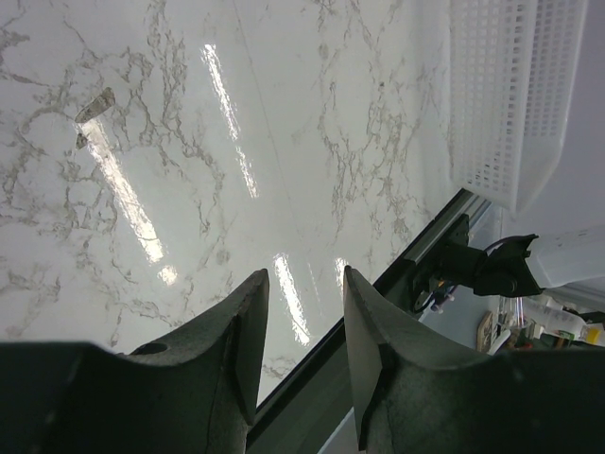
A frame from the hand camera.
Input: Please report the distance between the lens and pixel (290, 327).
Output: Approx. 14.7 in.
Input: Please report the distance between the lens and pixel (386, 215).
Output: Approx. 18.1 in.
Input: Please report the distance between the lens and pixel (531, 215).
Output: Approx. 31.2 in.
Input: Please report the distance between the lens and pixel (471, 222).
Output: Approx. 26.7 in.
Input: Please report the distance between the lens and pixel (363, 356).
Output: Approx. 3.6 in.
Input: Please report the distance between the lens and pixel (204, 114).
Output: Approx. 9.9 in.
